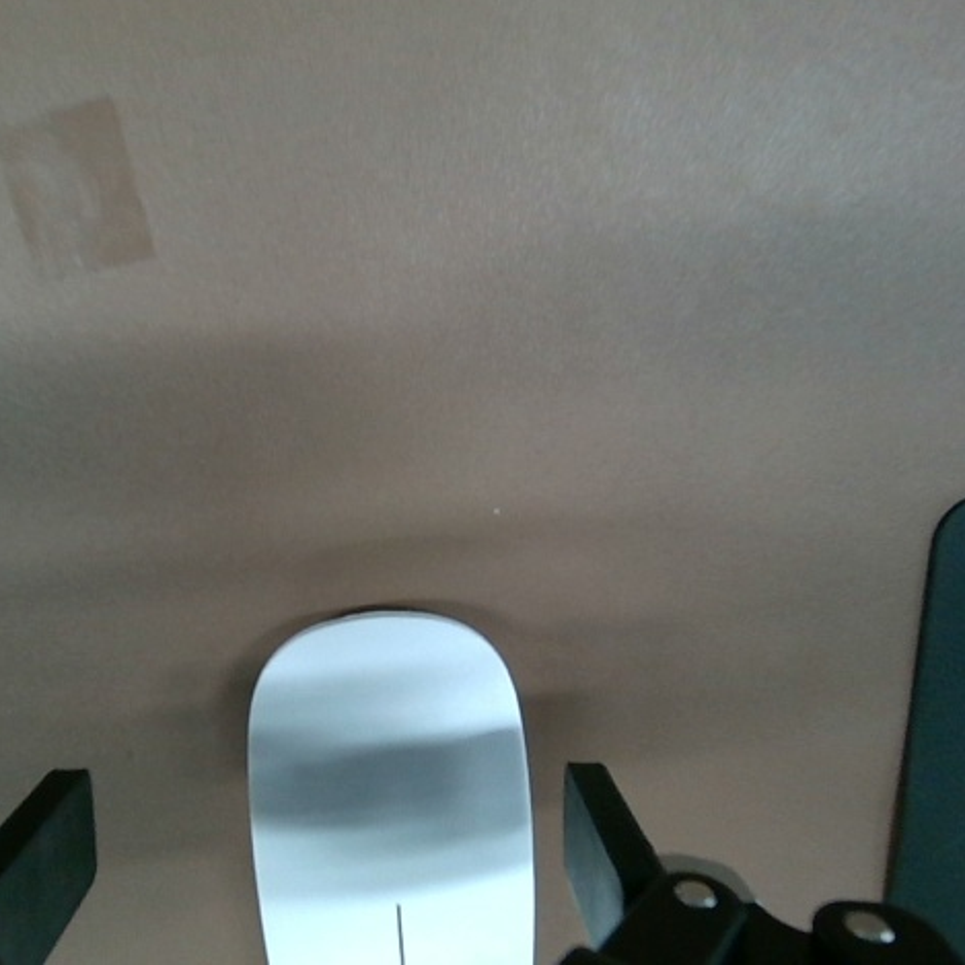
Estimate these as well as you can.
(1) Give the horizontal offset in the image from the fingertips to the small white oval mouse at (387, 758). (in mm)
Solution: Around 11 mm right.
